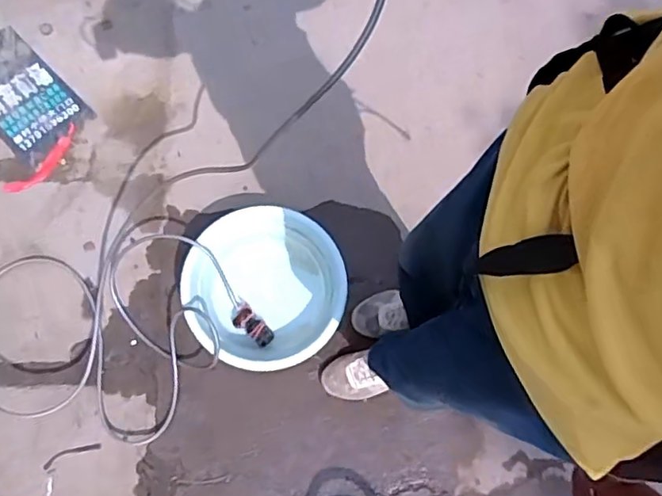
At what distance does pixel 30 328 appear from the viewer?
1294 mm

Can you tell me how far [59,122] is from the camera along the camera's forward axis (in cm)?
137.0

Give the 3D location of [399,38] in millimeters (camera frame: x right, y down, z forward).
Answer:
(173, -536, 1469)

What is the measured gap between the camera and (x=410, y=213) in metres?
1.425

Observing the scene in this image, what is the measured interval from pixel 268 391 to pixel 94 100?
0.828m

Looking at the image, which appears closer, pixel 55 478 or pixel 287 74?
pixel 55 478

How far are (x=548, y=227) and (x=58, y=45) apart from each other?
54.05 inches

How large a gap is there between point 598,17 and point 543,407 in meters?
1.331

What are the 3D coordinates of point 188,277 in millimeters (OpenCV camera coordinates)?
(-315, 65, 1250)

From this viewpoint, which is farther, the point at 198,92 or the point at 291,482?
the point at 198,92

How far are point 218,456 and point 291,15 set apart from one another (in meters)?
1.104

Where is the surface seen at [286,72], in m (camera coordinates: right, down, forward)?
(-0.116, -0.455, 1.476)

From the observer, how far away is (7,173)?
1335mm

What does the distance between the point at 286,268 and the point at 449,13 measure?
2.622 feet

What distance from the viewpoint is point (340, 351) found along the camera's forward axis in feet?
4.362

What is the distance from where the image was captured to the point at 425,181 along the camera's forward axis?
4.718 ft

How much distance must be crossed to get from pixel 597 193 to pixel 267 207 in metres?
1.000

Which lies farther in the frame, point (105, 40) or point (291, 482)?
point (105, 40)

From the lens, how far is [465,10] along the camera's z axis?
1.524 metres

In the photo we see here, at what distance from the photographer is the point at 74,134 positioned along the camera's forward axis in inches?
54.03

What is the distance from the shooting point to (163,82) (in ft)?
4.695
